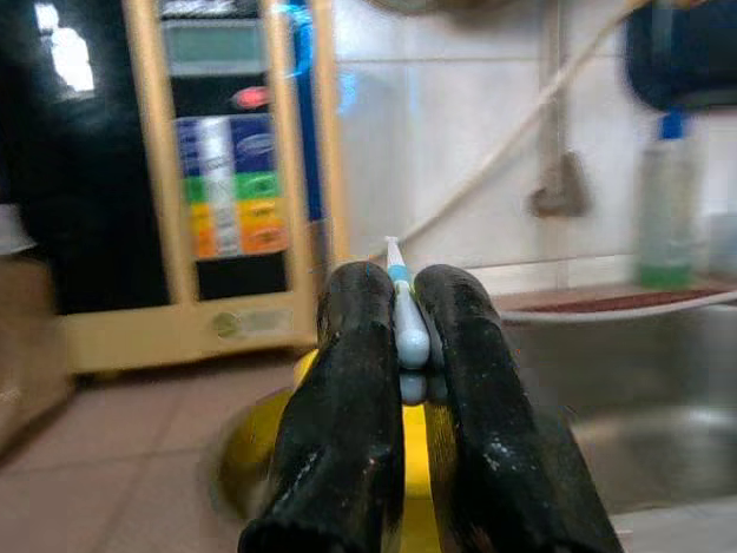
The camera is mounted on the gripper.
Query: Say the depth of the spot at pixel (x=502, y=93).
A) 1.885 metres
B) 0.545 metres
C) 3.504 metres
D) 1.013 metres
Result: B) 0.545 metres
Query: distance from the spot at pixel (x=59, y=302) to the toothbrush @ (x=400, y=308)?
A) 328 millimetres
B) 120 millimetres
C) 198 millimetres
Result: A) 328 millimetres
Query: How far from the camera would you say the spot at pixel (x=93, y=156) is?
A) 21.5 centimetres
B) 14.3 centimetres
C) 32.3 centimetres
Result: C) 32.3 centimetres
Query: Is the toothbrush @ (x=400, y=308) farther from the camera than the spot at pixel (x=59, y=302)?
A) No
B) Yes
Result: A) No
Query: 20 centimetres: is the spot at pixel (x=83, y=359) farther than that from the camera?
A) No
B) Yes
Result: B) Yes
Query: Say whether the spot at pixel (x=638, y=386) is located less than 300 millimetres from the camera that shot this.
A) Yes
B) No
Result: B) No
